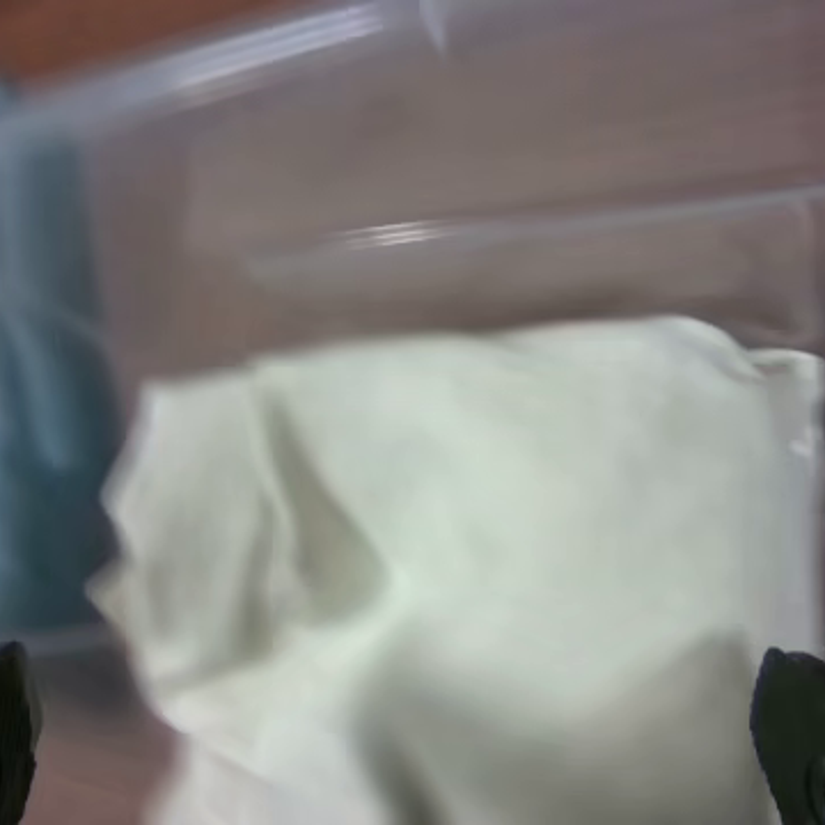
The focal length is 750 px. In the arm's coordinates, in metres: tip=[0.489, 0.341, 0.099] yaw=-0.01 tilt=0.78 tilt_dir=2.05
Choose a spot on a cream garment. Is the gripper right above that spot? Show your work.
Cream garment: pixel (452, 592)
Where the gripper would land: (509, 660)
Error right in the image ~ -0.010 m
Error up in the image ~ 0.011 m
Image right, in the arm's axes = (cos(yaw), sin(yaw)) = (cos(-0.01), sin(-0.01)) = (1.000, -0.010)
Image up, in the arm's axes = (-sin(yaw), cos(yaw)) = (0.010, 1.000)
Move = error right * image right + error up * image up = -0.010 * (1.000, -0.010) + 0.011 * (0.010, 1.000) = (-0.010, 0.011) m
Target = tip + move = (0.489, 0.341) + (-0.010, 0.011) = (0.479, 0.352) m
Length of the move = sqrt((-0.010)**2 + 0.011**2) = 0.015 m
Lined up (within 0.02 m)? 0.015 < 0.02, so yes
